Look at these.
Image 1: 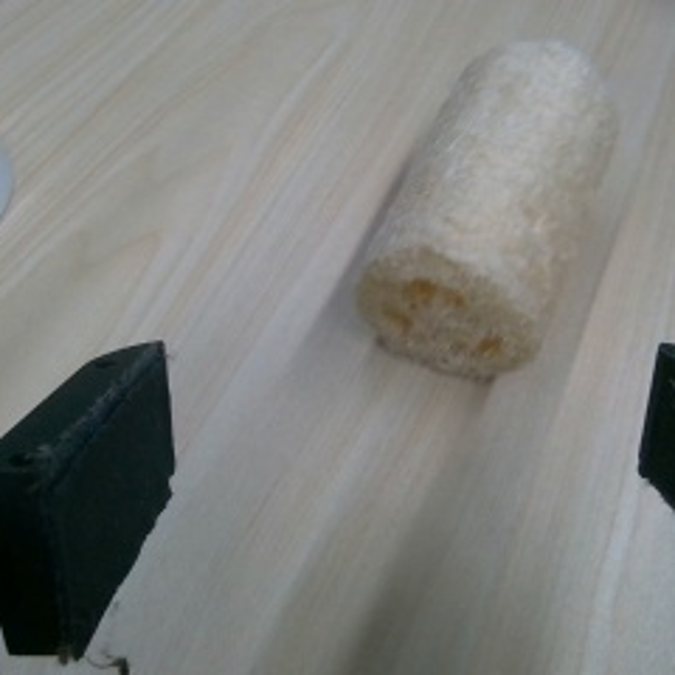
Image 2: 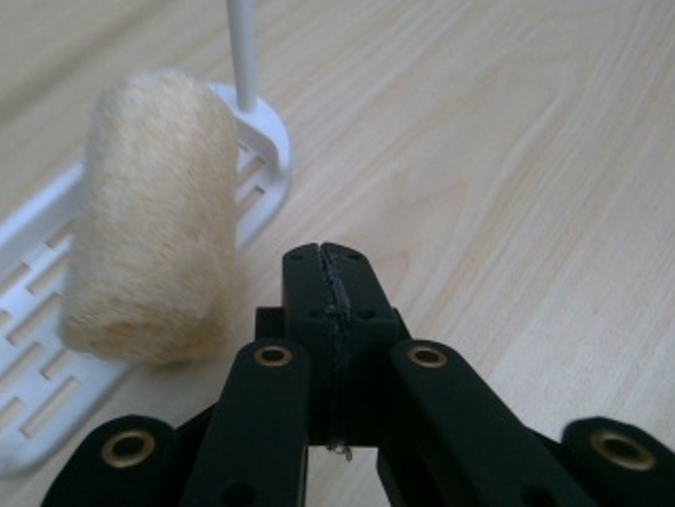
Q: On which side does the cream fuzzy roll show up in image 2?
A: left
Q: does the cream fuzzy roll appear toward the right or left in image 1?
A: right
